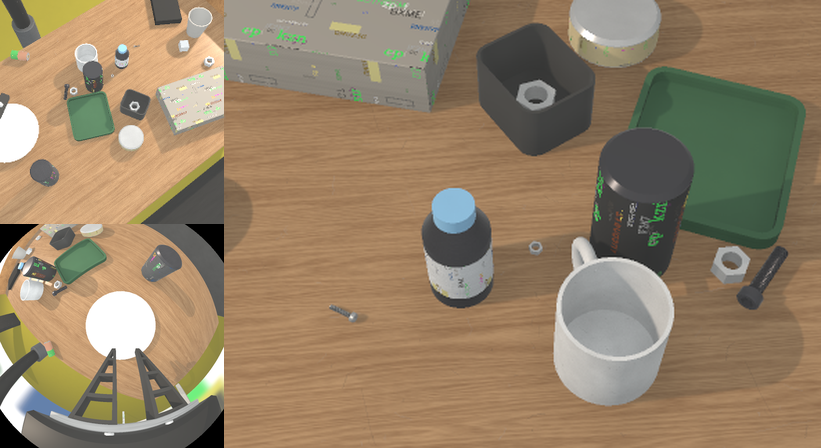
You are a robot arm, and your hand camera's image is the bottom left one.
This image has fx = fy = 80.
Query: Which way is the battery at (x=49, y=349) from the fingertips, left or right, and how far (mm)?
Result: From here, 270 mm to the left.
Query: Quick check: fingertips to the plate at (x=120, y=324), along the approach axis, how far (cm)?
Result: About 15.1 cm.
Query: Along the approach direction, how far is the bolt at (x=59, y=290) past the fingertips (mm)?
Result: About 173 mm, forward only.
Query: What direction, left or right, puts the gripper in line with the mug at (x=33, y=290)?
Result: Going by the photo, left.
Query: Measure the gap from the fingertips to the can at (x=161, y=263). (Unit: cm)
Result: The gap is 17.8 cm.
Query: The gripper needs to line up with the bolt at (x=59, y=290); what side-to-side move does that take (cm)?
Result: 19.4 cm to the left or so.
